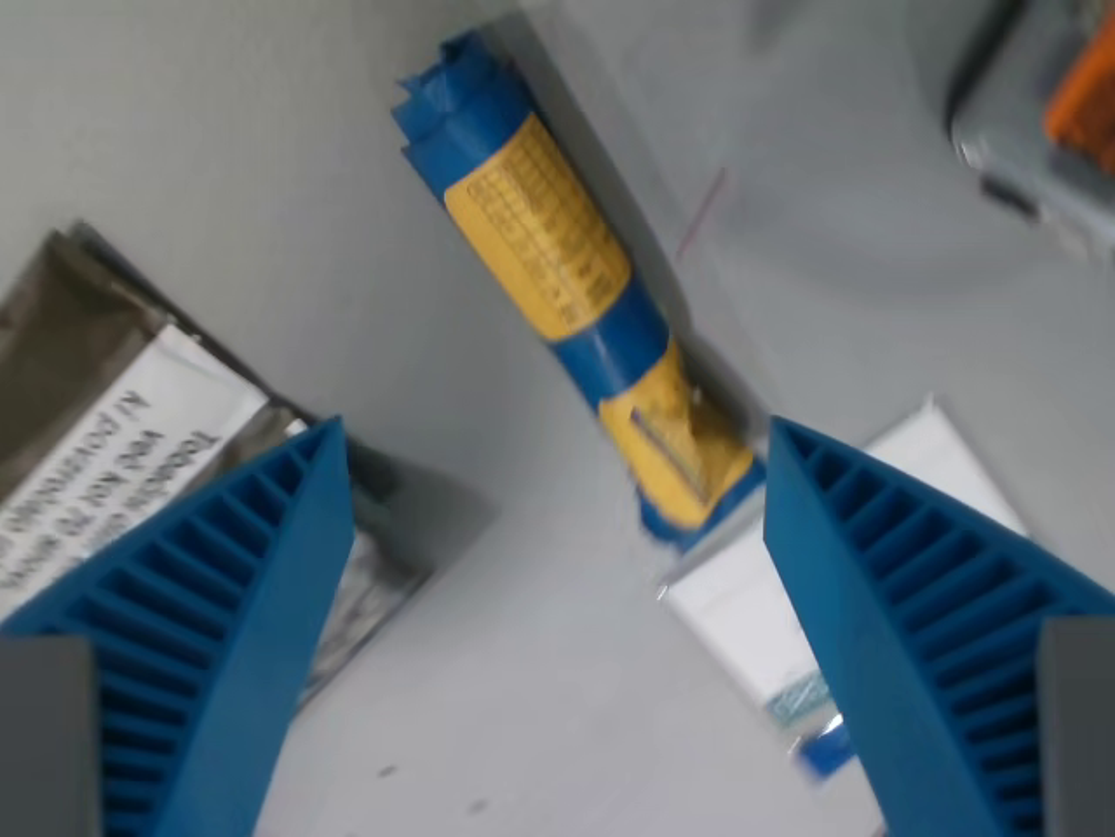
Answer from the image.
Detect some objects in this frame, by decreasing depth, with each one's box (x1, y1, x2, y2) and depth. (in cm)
1. brown package: [0, 227, 425, 698], 30.8 cm
2. blue and yellow tube: [394, 33, 765, 549], 25.9 cm

